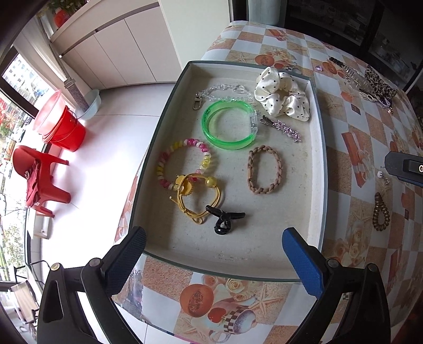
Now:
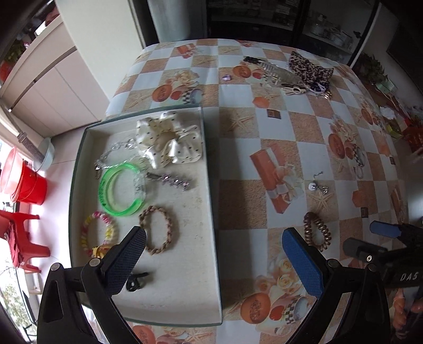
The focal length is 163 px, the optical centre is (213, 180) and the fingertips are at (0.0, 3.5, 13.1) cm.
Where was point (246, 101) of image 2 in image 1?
[336, 92]
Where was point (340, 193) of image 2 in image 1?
[395, 189]
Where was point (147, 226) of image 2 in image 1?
[255, 164]
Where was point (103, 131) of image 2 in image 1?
[207, 71]
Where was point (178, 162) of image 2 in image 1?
[293, 116]
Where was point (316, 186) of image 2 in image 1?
[382, 175]
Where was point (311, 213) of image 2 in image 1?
[379, 194]
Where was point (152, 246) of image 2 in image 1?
[256, 185]
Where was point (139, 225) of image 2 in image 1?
[249, 160]
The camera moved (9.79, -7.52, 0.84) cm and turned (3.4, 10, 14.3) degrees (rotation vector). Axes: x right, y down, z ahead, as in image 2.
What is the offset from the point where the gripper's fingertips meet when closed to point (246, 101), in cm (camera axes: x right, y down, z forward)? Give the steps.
Match in image 1: (336, 92)
Lens distortion: too large to triangulate
Depth by eye ≈ 26.6 cm
Right of the camera ≈ 6.0 cm
Down from the camera ≈ -14.3 cm
Offset = (right, down, depth) - fingertips = (6.0, -14.3, 26.6) - (0.0, 3.5, 13.1) = (6.0, -17.8, 13.5) cm
Would the fingertips close on that exact spot? no
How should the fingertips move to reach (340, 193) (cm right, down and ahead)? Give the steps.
Match in image 1: (395, 189)
Lens distortion: too large to triangulate
Depth by eye ≈ 21.0 cm
Right of the camera ≈ 21.0 cm
Down from the camera ≈ 2.0 cm
Offset = (right, down, depth) - fingertips = (21.0, 2.0, 21.0) - (0.0, 3.5, 13.1) = (21.0, -1.5, 7.9) cm
Would the fingertips close on that exact spot? no
